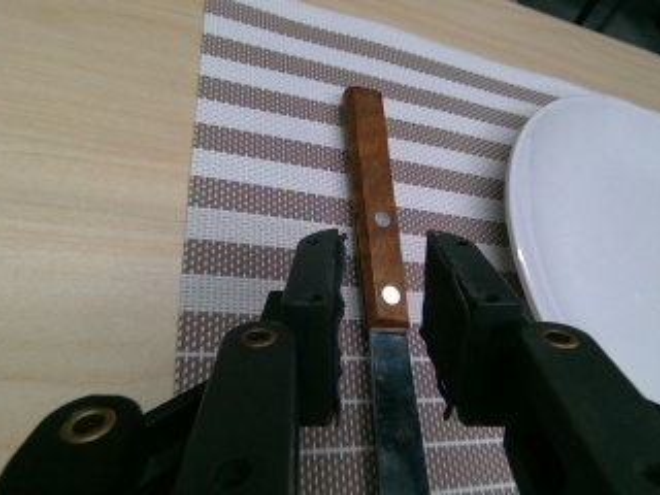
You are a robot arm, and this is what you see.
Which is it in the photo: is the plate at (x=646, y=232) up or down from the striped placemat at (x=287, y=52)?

down

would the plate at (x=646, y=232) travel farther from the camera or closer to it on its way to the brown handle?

closer

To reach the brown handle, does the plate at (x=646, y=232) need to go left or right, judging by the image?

left

